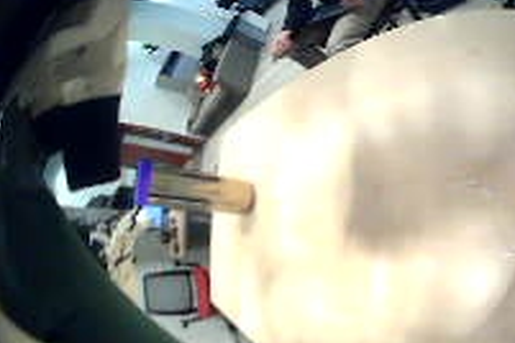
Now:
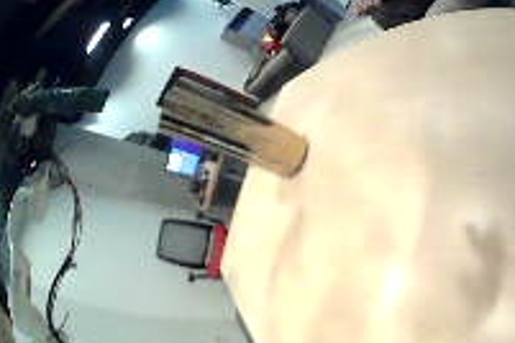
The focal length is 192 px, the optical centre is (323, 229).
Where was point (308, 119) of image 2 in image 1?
[249, 165]
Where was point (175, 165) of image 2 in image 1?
[141, 220]
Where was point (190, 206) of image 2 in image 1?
[166, 256]
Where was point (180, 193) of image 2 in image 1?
[154, 247]
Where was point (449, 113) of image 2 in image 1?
[330, 153]
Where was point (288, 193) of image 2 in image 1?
[248, 226]
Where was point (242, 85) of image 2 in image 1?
[184, 127]
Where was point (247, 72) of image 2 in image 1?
[186, 114]
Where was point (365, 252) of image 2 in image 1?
[302, 251]
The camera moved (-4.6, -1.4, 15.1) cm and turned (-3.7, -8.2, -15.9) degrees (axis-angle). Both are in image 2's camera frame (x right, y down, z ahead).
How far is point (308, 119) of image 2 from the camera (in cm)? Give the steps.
Match in image 1: (249, 165)
Lens distortion: too large to triangulate
Depth ~ 41.2 cm
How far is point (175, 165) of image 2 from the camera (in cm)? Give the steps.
Match in image 1: (141, 220)
Lens distortion: too large to triangulate
Depth ~ 159.0 cm
